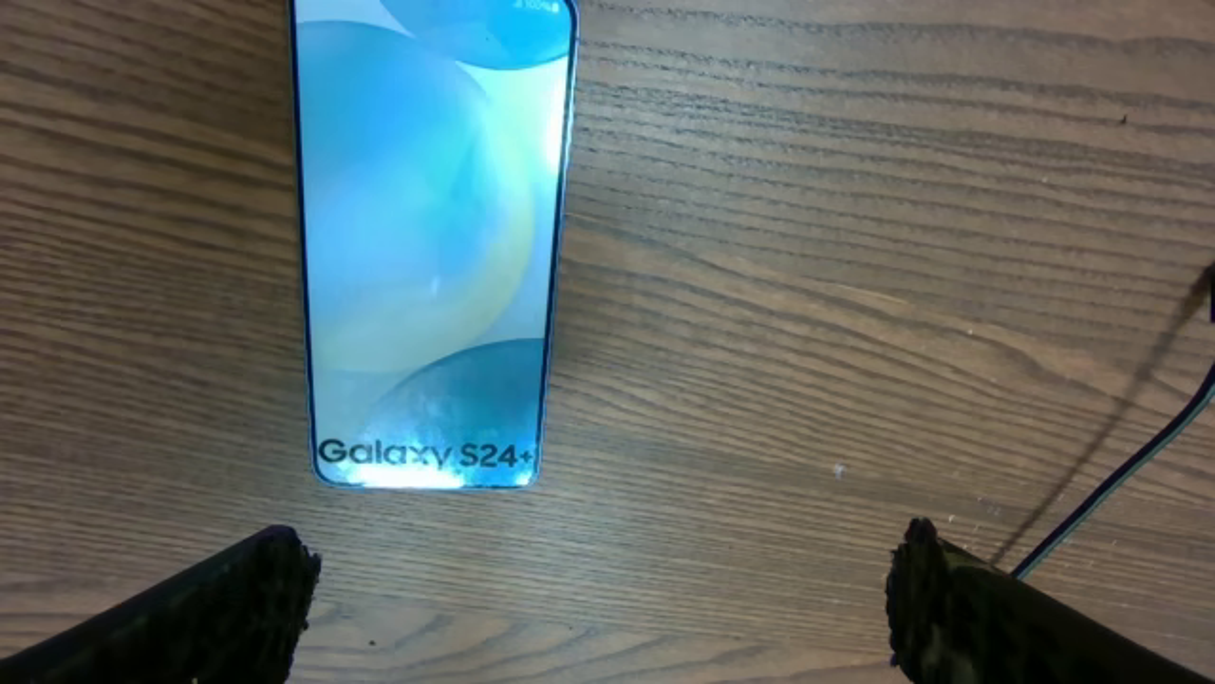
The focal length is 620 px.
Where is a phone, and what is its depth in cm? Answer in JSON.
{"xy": [431, 76], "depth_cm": 16.7}
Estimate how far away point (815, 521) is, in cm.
25.6
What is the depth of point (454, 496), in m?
0.225
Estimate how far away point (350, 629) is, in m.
0.239
